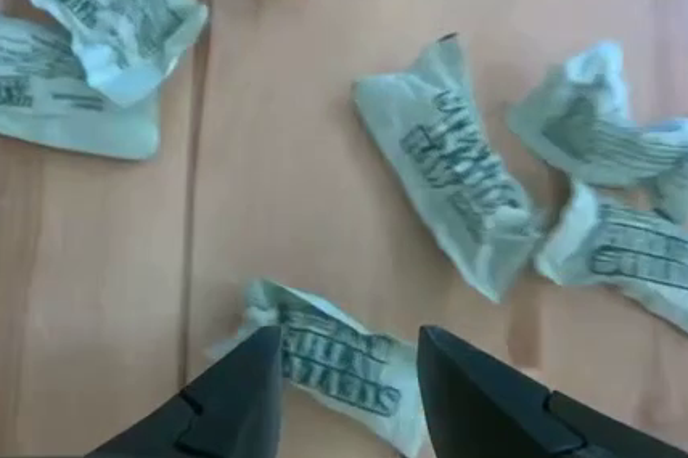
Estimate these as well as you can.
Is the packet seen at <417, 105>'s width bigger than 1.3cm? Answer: yes
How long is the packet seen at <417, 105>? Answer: Maybe 5.7cm.
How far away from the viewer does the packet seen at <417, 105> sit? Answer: About 12.2cm from the camera.
